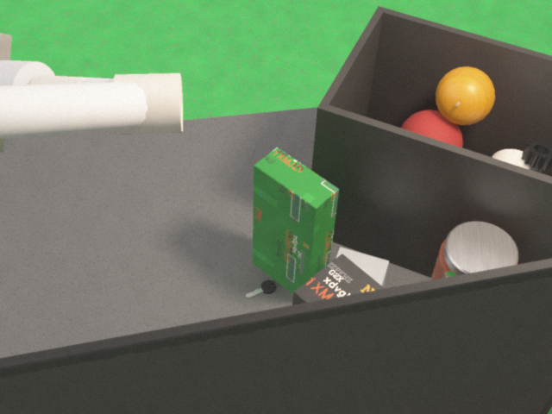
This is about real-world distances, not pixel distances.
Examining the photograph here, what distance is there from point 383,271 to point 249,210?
0.217 m

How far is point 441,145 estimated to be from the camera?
0.866 m

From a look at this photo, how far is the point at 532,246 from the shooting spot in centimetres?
91.2

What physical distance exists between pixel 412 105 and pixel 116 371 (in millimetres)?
699

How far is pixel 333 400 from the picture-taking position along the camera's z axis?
0.597 m

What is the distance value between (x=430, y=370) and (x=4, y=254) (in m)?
0.627

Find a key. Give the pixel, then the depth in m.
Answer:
(264, 289), 1.005 m

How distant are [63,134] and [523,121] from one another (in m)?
0.624

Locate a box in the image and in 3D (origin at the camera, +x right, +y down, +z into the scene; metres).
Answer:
(291,220), at (0.017, 0.015, 0.904)

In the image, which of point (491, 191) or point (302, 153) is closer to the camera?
point (491, 191)

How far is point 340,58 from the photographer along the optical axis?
2322 mm

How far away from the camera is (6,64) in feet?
2.670

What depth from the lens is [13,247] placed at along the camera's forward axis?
3.402ft

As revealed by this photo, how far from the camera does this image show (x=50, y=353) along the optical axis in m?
0.474

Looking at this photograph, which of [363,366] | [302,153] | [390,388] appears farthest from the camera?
[302,153]

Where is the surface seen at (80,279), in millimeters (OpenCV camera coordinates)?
(-239, 88, 1010)

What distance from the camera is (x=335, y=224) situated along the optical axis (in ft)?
3.377

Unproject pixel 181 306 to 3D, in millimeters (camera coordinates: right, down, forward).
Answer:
(-113, 119, 989)

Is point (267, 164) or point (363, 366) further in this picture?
point (267, 164)
